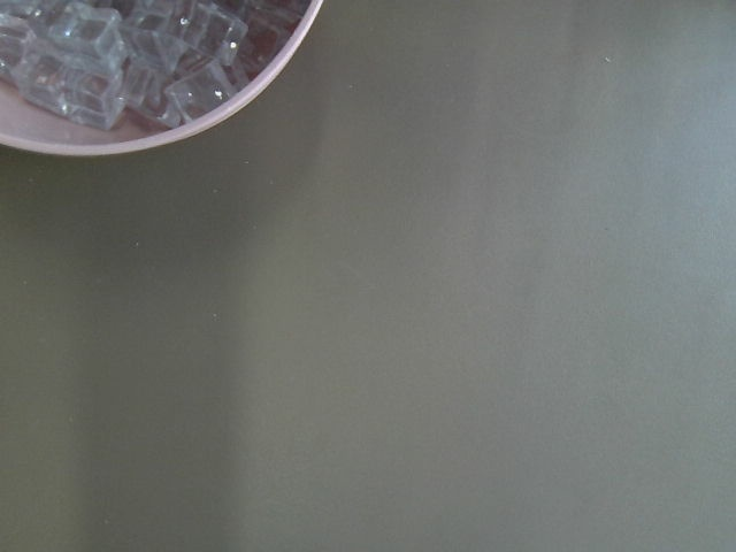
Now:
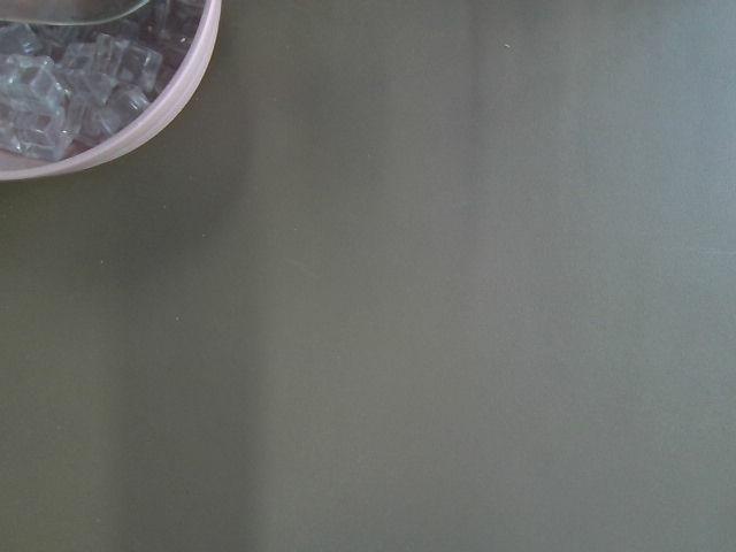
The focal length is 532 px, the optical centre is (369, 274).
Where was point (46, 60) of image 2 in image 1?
[113, 15]
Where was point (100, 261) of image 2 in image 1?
[137, 243]
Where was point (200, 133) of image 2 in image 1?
[263, 114]
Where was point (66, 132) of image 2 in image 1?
[121, 99]
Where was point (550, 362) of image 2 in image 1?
[604, 400]
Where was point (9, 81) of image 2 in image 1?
[66, 33]
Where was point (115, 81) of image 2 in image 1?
[186, 47]
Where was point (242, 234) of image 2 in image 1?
[297, 230]
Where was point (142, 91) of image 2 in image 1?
[220, 65]
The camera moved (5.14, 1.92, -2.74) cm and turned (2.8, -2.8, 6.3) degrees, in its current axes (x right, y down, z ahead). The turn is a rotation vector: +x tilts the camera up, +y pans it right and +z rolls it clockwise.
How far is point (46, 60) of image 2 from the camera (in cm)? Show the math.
Same point in image 1: (113, 15)
Lens distortion: small
With the camera's turn undone = (113, 15) rotated by (-2.8, 2.8, -6.3) degrees = (125, 79)
Shift in x = 125 - 46 = 79 px
Pixels from centre = 125 - 369 = -244 px
Depth = (focal length · move right - pixels from centre · move ahead) / shift = (532 · 5.14 - (-244) · (-2.74)) / 79 = (2734.48 - 668.56) / 79 = 2065.92 / 79 = 26.2 cm
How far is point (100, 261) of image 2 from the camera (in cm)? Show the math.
Same point in image 1: (137, 243)
Lens distortion: small
With the camera's turn undone = (137, 243) rotated by (-2.8, 2.8, -6.3) degrees = (167, 293)
Shift in x = 167 - 100 = 67 px
Pixels from centre = 167 - 369 = -202 px
Depth = (focal length · move right - pixels from centre · move ahead) / shift = (532 · 5.14 - (-202) · (-2.74)) / 67 = (2734.48 - 553.48) / 67 = 2181 / 67 = 32.6 cm
